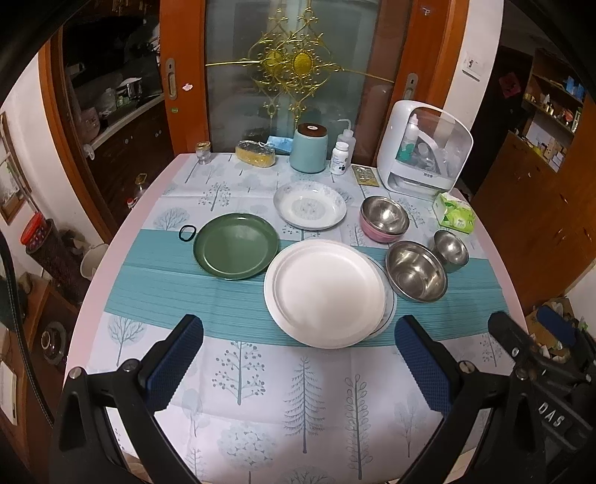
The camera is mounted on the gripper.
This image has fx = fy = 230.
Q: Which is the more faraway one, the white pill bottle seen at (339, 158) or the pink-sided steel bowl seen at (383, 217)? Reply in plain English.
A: Between the white pill bottle seen at (339, 158) and the pink-sided steel bowl seen at (383, 217), the more distant from the lens is the white pill bottle.
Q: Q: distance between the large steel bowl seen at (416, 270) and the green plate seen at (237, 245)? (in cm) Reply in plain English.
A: Between the large steel bowl seen at (416, 270) and the green plate seen at (237, 245), the distance is 39.5 centimetres.
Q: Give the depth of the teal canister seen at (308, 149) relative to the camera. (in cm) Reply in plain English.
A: The teal canister seen at (308, 149) appears at a camera distance of 60.8 centimetres.
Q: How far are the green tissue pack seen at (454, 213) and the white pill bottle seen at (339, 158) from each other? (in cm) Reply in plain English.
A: Between the green tissue pack seen at (454, 213) and the white pill bottle seen at (339, 158), the distance is 38.8 centimetres.
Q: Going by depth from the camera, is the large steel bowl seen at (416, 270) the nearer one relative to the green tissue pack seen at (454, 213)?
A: Yes
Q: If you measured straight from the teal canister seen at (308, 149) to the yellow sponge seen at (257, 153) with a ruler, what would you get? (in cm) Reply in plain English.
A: The segment joining the teal canister seen at (308, 149) and the yellow sponge seen at (257, 153) has a length of 16.0 centimetres.
